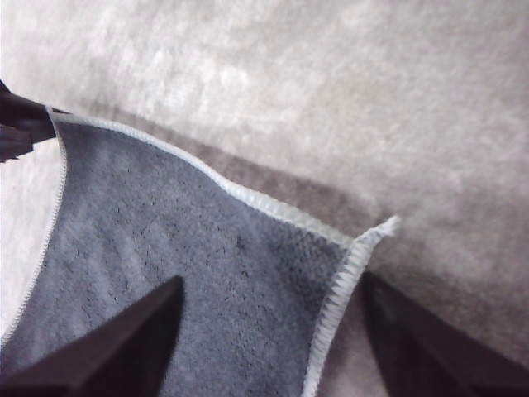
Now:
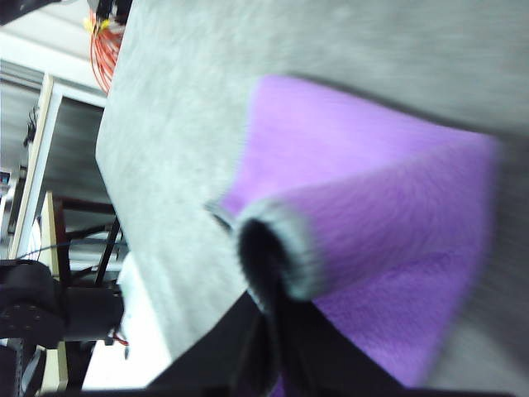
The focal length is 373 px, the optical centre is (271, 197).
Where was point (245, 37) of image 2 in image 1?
[29, 199]
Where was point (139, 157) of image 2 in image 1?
out of view
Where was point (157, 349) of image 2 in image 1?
out of view
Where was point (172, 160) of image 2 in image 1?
out of view
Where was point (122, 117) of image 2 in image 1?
out of view
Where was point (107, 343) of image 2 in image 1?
out of view
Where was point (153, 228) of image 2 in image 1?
out of view
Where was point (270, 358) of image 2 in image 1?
on the gripper
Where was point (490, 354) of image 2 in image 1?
out of view
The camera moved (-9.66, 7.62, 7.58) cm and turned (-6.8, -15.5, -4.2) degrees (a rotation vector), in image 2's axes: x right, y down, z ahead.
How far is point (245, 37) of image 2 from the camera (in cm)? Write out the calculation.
Match in image 1: (29, 199)
Lens distortion: small
With the camera's turn undone = (29, 199) rotated by (6.8, 15.5, 4.2) degrees = (154, 144)
Shift in y = 144 − 37 = 107 px
Pixels from centre = 144 − 197 = -53 px
Depth = (focal length × move down − pixels from centre × move ahead) / shift = (373 × 7.62 − (-53) × 7.58) / 107 = (2842.26 − (-401.74)) / 107 = 3244 / 107 = 30.3 cm
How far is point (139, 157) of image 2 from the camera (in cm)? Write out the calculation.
Match in image 1: out of view, so can't triangulate
Depth by eye ≈ 49.0 cm
